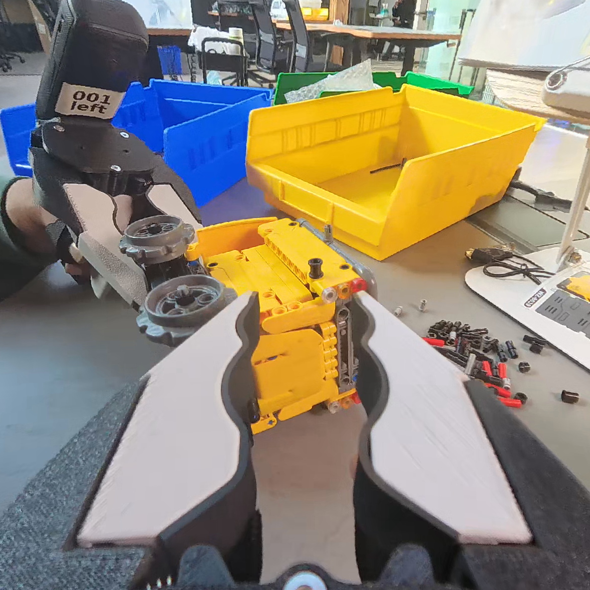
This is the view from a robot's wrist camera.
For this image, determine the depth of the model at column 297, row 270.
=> 21.1 centimetres
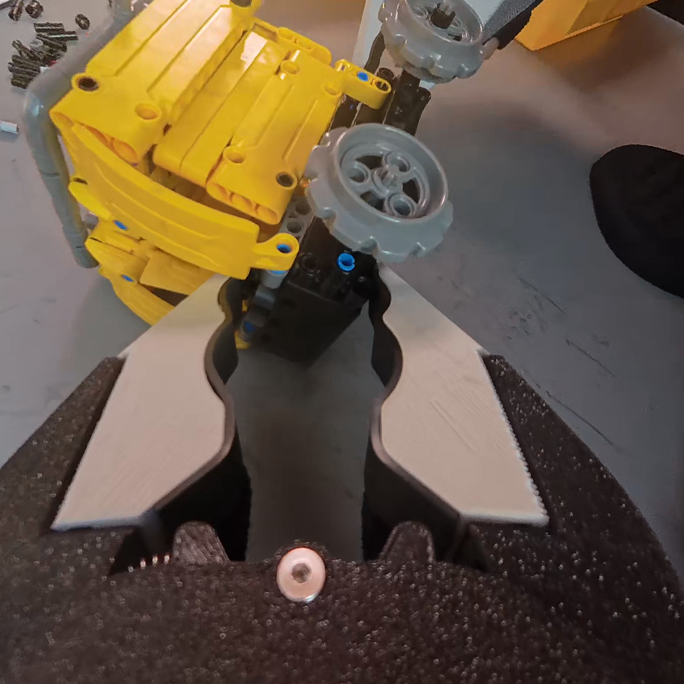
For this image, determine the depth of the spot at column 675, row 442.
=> 22.2 centimetres
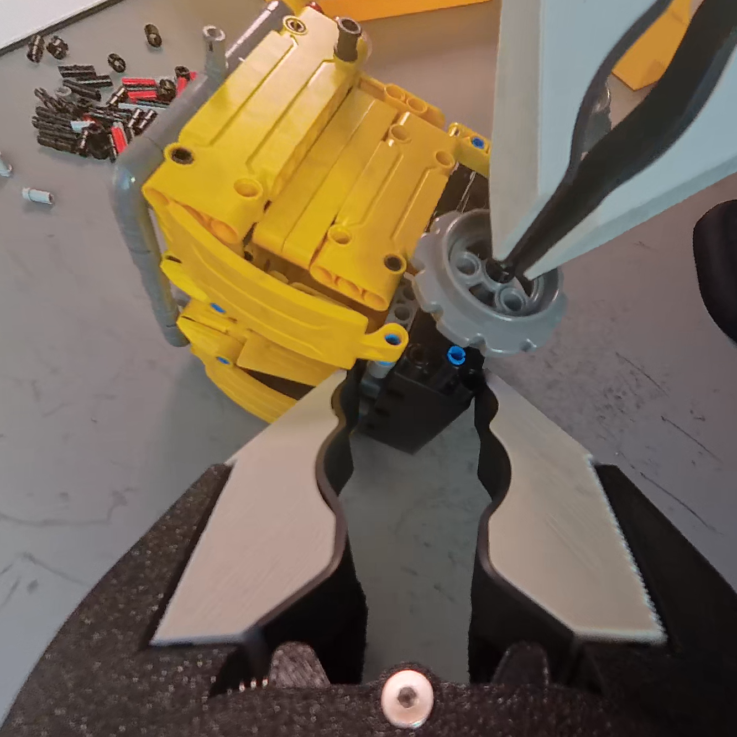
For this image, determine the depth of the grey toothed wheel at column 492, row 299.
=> 10.4 centimetres
